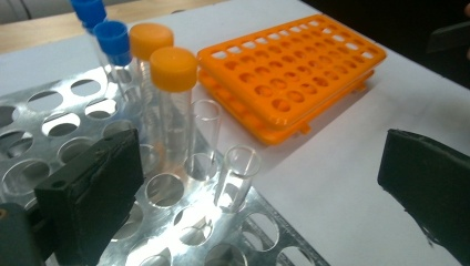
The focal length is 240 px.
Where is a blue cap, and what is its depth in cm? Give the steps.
Position in the image: (110, 30)
Edge pixels: (108, 21), (116, 64)
Span in pixels = sqrt((116 - 108)**2 + (64 - 21)**2) = 44 px
Real span ~ 2.2 cm
Distance from the camera = focal length * real span / span in pixels = 240 * 2.2 / 44 = 12.0 cm
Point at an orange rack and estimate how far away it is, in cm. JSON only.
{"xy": [278, 73], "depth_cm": 25.1}
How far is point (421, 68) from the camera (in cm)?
42.1
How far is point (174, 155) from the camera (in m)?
0.137
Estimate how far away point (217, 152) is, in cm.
14.6
